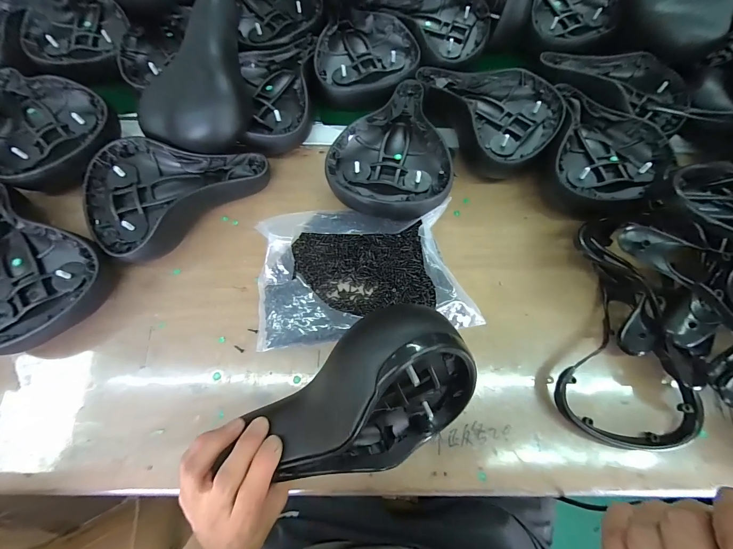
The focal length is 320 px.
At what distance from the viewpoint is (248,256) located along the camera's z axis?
479 millimetres

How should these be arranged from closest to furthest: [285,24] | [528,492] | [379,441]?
[379,441], [528,492], [285,24]

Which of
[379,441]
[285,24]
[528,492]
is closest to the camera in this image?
[379,441]

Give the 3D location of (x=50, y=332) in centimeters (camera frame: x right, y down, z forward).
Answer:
(-39.0, 7.2, 39.5)

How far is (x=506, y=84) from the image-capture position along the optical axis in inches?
19.82

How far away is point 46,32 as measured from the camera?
0.532 m

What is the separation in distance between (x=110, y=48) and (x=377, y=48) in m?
0.454

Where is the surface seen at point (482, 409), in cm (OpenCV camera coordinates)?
(15.1, 17.6, 41.6)

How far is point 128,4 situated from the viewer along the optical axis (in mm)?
524

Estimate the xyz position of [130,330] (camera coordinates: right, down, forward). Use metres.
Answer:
(-0.335, 0.080, 0.454)

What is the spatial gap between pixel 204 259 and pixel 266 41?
39.4 centimetres

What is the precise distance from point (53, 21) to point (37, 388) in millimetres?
598

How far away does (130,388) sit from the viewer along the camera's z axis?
16.27 inches

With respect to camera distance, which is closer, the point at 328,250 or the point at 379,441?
the point at 379,441

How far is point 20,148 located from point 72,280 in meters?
0.229

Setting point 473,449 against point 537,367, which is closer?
point 473,449

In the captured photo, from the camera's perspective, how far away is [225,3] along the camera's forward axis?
464mm

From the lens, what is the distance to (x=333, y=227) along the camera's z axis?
0.475m

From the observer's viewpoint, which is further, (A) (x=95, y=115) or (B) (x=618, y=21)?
(B) (x=618, y=21)

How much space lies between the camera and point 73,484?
1.251ft

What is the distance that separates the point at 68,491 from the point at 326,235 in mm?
444

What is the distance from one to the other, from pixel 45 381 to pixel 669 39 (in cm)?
105.7

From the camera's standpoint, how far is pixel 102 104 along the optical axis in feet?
1.576
